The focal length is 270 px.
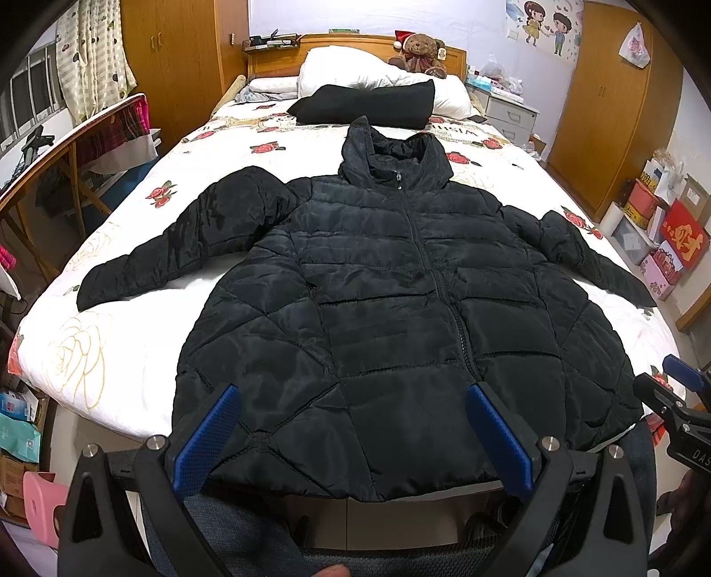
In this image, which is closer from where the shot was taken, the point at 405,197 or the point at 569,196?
the point at 405,197

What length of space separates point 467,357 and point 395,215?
9.68 inches

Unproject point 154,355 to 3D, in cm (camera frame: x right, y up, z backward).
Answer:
(-20.5, -5.4, -22.8)

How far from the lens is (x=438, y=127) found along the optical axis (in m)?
0.919

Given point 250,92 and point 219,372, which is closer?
point 219,372

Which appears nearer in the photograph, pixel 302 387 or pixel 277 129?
pixel 302 387

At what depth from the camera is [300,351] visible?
0.679ft

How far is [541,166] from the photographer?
175.5 cm

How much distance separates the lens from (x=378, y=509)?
447mm

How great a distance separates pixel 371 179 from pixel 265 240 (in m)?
0.263

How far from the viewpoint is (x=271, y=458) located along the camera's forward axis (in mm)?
144

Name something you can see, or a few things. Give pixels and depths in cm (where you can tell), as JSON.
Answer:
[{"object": "black jacket", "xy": [399, 320], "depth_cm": 23.8}, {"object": "bed", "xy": [111, 369]}, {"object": "white pillow", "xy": [355, 71], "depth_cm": 91.0}, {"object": "folded black garment", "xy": [368, 104], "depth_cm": 80.5}, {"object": "teddy bear", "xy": [417, 51]}]

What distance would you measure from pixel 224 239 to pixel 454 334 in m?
0.286

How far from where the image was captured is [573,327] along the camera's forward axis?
0.758 feet

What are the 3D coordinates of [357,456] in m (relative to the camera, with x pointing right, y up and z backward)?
(0.004, -0.096, -0.152)

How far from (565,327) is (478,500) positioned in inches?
18.56

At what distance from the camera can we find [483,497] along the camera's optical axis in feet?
1.471

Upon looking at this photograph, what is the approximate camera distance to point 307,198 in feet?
1.287
